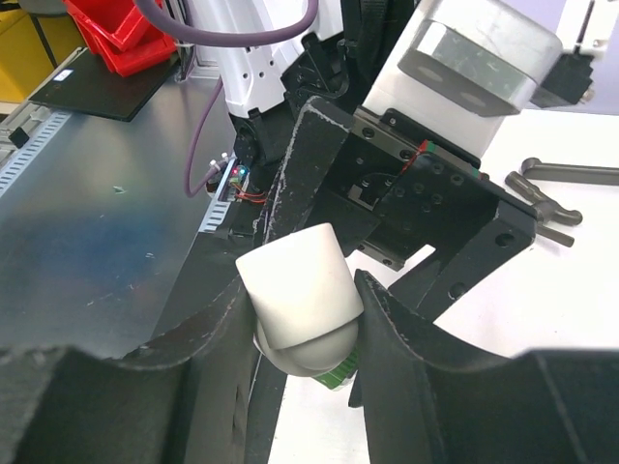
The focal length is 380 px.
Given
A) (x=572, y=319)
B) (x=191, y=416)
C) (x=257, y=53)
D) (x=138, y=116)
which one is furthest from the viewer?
(x=138, y=116)

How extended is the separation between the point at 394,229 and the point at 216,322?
0.134m

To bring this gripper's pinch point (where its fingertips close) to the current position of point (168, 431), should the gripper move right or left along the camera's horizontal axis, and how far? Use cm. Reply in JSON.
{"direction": "left", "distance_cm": 2.1}

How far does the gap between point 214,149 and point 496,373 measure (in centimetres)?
61.7

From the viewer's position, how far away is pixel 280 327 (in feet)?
0.380

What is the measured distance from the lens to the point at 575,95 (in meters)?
0.120

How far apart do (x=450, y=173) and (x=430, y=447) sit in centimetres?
12.6

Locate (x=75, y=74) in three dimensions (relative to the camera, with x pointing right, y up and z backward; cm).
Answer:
(-45.1, 31.1, -71.9)

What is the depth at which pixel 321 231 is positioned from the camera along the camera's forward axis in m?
0.116

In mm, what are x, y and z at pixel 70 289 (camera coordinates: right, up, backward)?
(-303, -67, -472)

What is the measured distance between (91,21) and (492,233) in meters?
0.755

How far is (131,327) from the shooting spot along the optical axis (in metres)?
0.438

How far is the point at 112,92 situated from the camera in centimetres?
68.2

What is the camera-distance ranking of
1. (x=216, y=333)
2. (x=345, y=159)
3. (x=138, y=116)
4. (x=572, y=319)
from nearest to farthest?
(x=216, y=333) < (x=345, y=159) < (x=572, y=319) < (x=138, y=116)

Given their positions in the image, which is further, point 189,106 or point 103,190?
point 189,106

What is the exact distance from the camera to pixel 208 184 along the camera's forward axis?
566mm

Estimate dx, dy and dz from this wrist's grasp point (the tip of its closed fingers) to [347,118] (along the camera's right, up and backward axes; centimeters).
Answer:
(1.7, 6.6, -0.6)

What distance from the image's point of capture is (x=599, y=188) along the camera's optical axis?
0.524m

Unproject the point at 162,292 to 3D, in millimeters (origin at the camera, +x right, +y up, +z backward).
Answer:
(-182, -69, -463)

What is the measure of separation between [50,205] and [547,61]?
0.638 m

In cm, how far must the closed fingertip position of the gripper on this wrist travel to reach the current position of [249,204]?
39.5

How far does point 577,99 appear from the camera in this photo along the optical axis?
0.120 meters

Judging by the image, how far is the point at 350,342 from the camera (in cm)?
12.3

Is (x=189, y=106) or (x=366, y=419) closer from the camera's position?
(x=366, y=419)

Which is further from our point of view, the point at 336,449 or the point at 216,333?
the point at 336,449

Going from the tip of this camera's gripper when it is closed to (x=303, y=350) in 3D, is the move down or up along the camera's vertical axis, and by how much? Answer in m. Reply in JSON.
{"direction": "down", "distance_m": 0.018}

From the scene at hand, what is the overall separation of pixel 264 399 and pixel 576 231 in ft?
1.450
